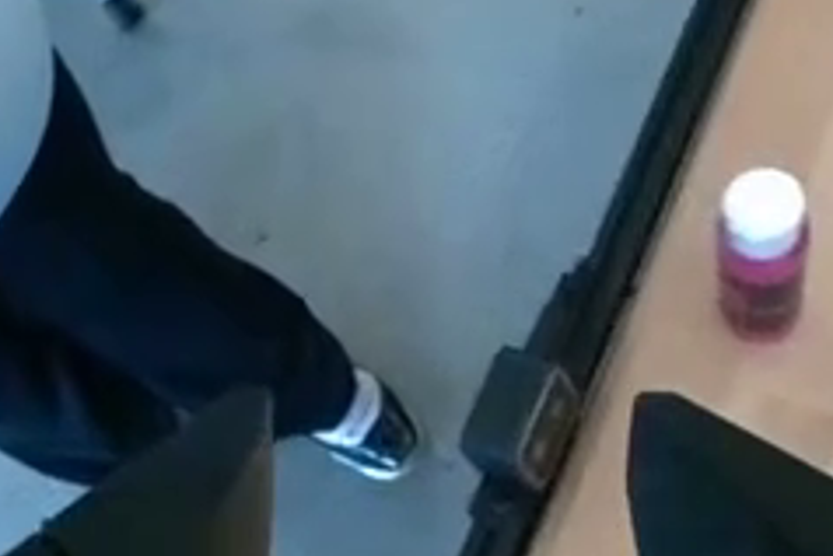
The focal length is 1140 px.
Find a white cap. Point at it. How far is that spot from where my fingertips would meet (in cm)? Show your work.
Where the fingertips would meet: at (465, 441), depth ≈ 10.9 cm
White cap: at (761, 204), depth ≈ 39.8 cm
Forward = object depth - fingertip depth = 39.8 - 10.9 = 28.9 cm
Right of the fingertips ≈ 13.2 cm
Down from the fingertips ≈ -3.4 cm
Distance = √(forward² + right² + down²) = √(28.9² + 13.2² + (-3.4)²) = 32.0 cm
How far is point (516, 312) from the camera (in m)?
1.42
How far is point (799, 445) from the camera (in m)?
0.46
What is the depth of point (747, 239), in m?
0.40
